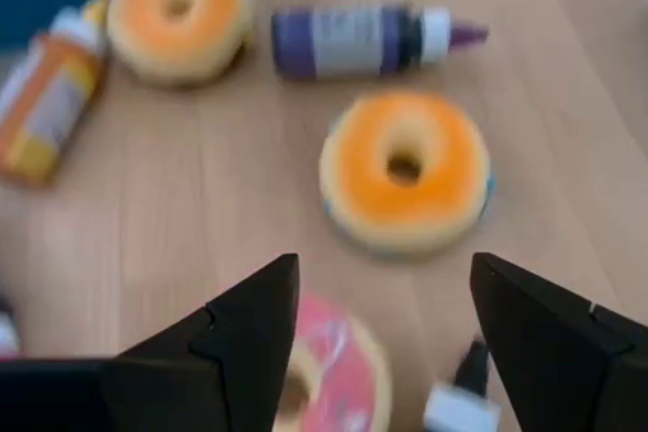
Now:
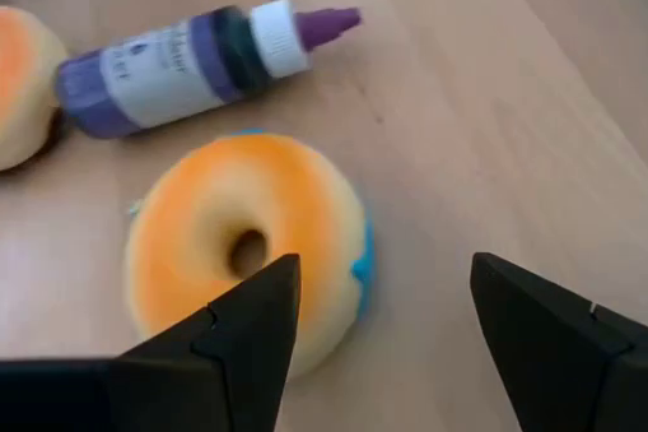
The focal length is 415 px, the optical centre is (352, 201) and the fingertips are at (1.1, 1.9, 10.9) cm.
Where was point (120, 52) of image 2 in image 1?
[324, 20]
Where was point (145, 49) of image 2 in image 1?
[343, 22]
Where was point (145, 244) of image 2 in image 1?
[345, 149]
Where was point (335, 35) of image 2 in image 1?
[470, 44]
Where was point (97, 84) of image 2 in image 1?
[303, 38]
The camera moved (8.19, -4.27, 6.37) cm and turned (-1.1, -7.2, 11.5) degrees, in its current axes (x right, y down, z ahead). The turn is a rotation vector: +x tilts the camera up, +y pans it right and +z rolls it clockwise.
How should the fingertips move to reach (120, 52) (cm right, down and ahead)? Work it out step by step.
Same point in image 1: (324, 20)
Lens distortion: small
With the camera's turn undone = (324, 20) rotated by (1.1, 7.2, -11.5) degrees = (339, 16)
Parallax in x = 339 − 120 = 219 px
Pixels from centre = 339 − 352 = -13 px
Depth = (focal length × move right − pixels from centre × move ahead) / parallax = (415 × 8.19 − (-13) × 6.37) / 219 = (3398.85 − (-82.81)) / 219 = 3481.66 / 219 = 15.9 cm
Right of the camera = (x − centre x) × depth / focal length = (120 − 352) × 15.9 / 415 = -8.9 cm
Down from the camera = (y − centre y) × depth / focal length = (52 − 201) × 15.9 / 415 = -5.7 cm
Offset = (right, down, depth) − fingertips = (-8.9, -5.7, 15.9) − (1.1, 1.9, 10.9) = (-10.0, -7.6, 5.0) cm
Would the fingertips close on that exact spot? no
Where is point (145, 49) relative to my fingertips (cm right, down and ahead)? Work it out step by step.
Same point in image 1: (343, 22)
Lens distortion: small
With the camera's turn undone = (343, 22) rotated by (1.1, 7.2, -11.5) degrees = (358, 13)
Parallax in x = 358 − 145 = 213 px
Pixels from centre = 358 − 352 = 6 px
Depth = (focal length × move right − pixels from centre × move ahead) / parallax = (415 × 8.19 − 6 × 6.37) / 213 = (3398.85 − 38.22) / 213 = 3360.63 / 213 = 15.8 cm
Right of the camera = (x − centre x) × depth / focal length = (145 − 352) × 15.8 / 415 = -7.9 cm
Down from the camera = (y − centre y) × depth / focal length = (49 − 201) × 15.8 / 415 = -5.8 cm
Offset = (right, down, depth) − fingertips = (-7.9, -5.8, 15.8) − (1.1, 1.9, 10.9) = (-9.0, -7.7, 4.9) cm
Would the fingertips close on that exact spot? no
